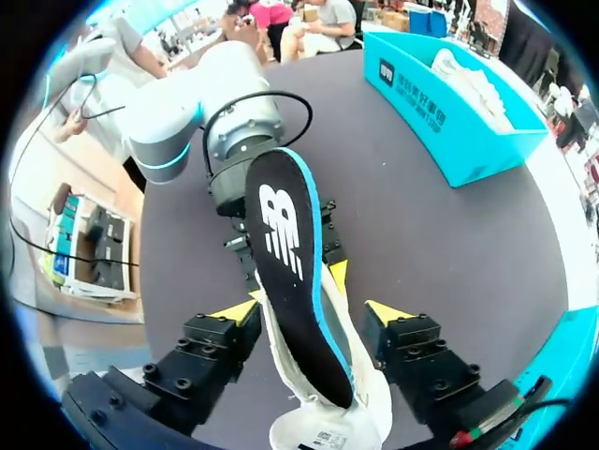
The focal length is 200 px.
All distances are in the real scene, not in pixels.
(1) Find the distance between the spot at [318, 179] and the spot at [423, 230]. Use a full sentence.
Solution: Going straight from the spot at [318, 179] to the spot at [423, 230] covers 0.178 meters.
(2) Give an estimate of the distance between the spot at [368, 83] and the spot at [165, 283]. Use a full sentence.
Solution: From the spot at [368, 83] to the spot at [165, 283] it is 0.631 meters.
(3) Depth reading at the spot at [423, 230]? Use a full sentence.
Solution: The distance from the camera to the spot at [423, 230] is 0.254 meters.
(4) What's the distance to the spot at [165, 283] from the camera position? Use a full sentence.
Solution: The spot at [165, 283] sits 0.290 meters from the camera.
(5) Give me the range from the camera to the spot at [368, 83]. Use a full sentence.
Solution: The spot at [368, 83] lies at roughly 0.375 meters from the camera.
